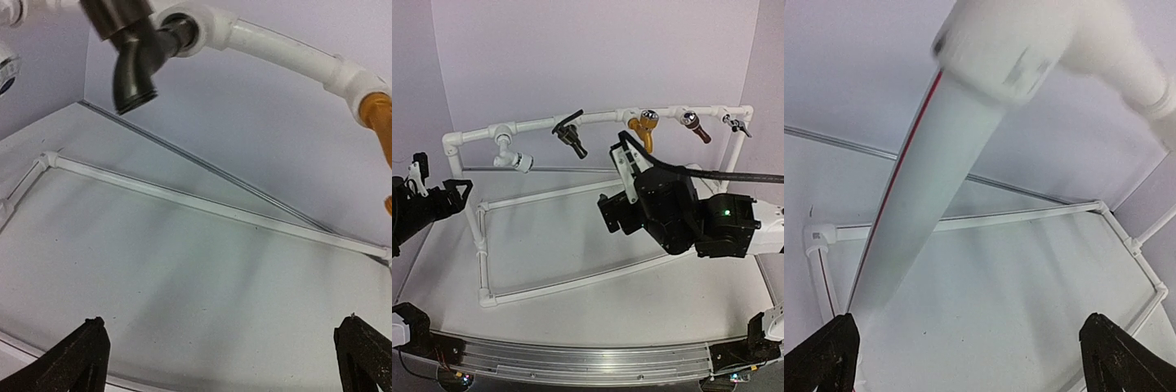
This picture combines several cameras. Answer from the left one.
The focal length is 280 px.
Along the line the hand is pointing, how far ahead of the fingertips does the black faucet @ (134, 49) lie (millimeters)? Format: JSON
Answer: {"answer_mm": 65}
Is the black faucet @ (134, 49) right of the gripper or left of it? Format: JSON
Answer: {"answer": "left"}
